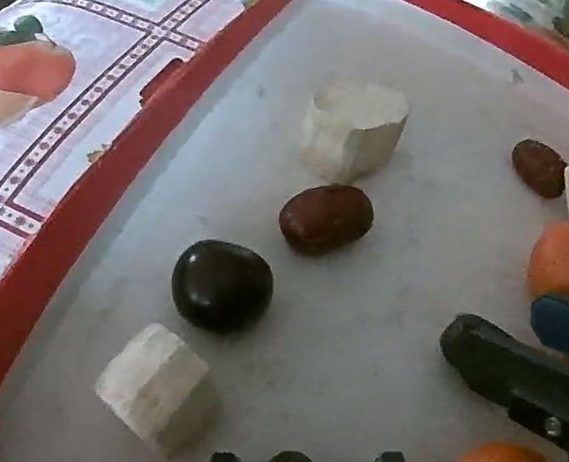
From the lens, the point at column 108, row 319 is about 14 centimeters away.
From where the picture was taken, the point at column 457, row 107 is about 24 centimeters away.
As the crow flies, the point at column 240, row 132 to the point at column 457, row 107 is 11 centimeters.
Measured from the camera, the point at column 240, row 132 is 20 centimeters away.
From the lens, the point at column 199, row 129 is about 20 centimeters away.
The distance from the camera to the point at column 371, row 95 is 18 centimeters.
